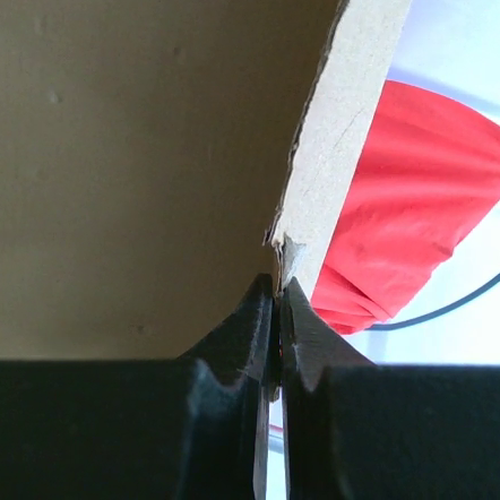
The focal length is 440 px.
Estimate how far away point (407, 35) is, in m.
0.620
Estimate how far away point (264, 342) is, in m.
0.089
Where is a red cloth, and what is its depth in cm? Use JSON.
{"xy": [437, 165], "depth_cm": 50.6}
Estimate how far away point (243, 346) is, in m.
0.086
